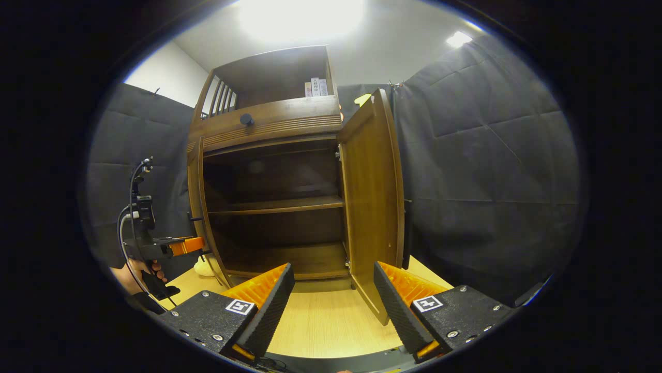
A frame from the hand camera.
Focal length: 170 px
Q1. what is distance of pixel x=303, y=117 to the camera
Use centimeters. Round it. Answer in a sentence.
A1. The depth of pixel x=303, y=117 is 45 cm.

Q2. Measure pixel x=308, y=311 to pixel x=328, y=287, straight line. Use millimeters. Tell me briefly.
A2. Straight-line distance, pixel x=308, y=311 to pixel x=328, y=287: 159 mm.

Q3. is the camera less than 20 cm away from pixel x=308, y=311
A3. No.

